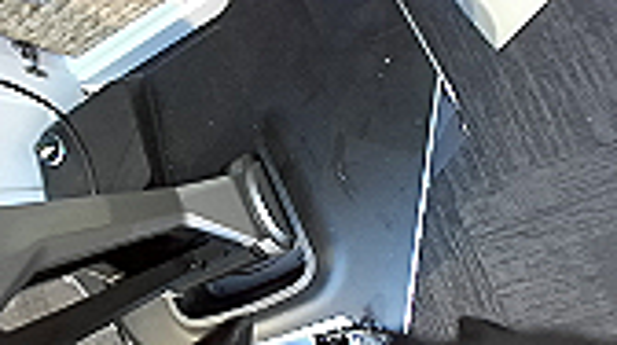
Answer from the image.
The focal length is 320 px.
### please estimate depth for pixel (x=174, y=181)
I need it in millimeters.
511 mm

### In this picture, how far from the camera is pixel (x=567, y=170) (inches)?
23.6 in

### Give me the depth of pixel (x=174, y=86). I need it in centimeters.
55.3 cm

